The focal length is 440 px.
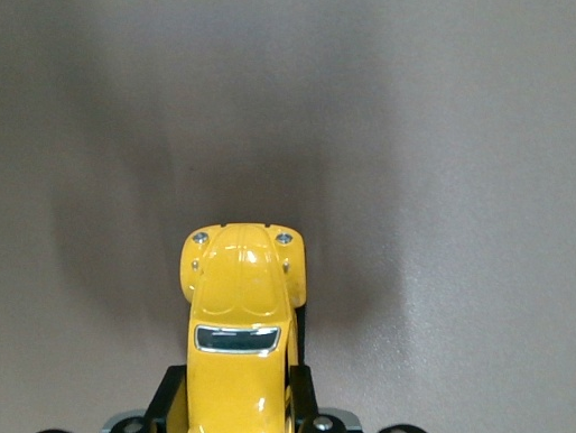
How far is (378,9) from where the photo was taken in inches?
6.22

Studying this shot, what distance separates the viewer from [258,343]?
139 millimetres

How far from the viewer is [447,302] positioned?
0.17m

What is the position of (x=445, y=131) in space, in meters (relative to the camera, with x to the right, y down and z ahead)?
(0.057, -0.031, 0.160)

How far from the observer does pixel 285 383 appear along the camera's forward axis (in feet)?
0.47

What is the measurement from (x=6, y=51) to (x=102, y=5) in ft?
0.14

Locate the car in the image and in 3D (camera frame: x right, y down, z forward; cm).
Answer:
(240, 340), at (-1.6, 4.0, 13.9)

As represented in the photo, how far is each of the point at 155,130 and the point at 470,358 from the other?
0.494 ft

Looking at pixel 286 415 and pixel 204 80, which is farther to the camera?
pixel 204 80

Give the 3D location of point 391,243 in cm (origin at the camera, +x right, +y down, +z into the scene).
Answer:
(3.9, 1.0, 16.5)

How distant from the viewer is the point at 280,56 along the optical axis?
162 millimetres

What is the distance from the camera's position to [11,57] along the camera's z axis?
168 mm

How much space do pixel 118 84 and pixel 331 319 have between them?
0.12 metres

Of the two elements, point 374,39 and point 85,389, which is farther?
point 85,389

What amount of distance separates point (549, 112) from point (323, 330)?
0.11 m

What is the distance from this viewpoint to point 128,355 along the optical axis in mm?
177

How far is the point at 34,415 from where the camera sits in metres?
0.18
